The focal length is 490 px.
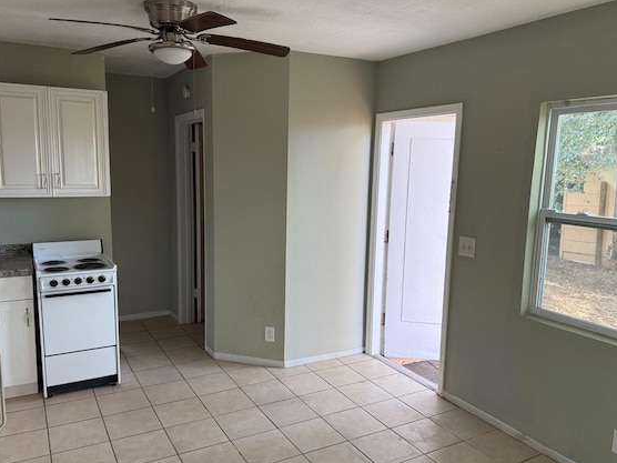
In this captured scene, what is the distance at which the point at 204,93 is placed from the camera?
3938mm

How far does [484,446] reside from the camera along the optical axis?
2.94 meters

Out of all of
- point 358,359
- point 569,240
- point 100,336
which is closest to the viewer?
point 569,240

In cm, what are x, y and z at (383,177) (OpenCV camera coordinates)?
(63, -45, 411)

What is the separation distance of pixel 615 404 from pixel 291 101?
283cm

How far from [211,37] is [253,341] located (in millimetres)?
2492

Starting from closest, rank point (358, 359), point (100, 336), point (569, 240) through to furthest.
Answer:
1. point (569, 240)
2. point (100, 336)
3. point (358, 359)

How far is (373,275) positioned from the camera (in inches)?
166

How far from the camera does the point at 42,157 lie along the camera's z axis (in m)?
3.46

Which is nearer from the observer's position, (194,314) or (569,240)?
(569,240)

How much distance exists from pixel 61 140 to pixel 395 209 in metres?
2.63

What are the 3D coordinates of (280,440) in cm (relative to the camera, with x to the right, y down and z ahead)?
(-17, 127, 294)

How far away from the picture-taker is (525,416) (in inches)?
118

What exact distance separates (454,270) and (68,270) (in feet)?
8.82

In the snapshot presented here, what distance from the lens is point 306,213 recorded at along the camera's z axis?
3928 mm

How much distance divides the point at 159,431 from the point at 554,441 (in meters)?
2.35

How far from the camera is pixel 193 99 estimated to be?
4184 millimetres

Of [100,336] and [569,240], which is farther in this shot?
[100,336]

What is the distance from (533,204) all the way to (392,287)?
5.18 feet

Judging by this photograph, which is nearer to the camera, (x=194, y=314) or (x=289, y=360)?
(x=289, y=360)

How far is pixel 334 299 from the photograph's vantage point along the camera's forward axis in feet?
13.7

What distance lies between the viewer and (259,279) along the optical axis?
396cm

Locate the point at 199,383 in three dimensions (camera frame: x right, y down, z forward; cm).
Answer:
(-83, 115, 366)
